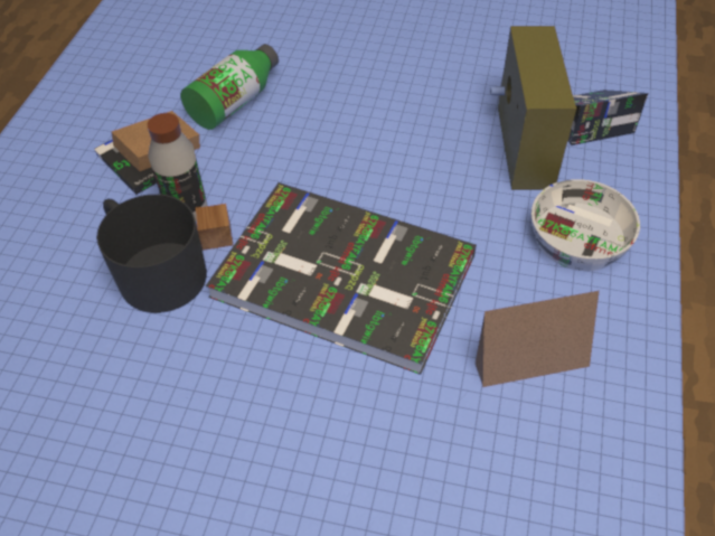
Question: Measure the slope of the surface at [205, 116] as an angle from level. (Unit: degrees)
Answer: 90 degrees

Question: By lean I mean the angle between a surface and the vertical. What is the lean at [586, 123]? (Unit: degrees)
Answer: 0 degrees

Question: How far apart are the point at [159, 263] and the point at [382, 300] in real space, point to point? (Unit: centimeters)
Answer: 21 cm

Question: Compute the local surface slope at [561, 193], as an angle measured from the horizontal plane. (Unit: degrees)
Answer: 76 degrees

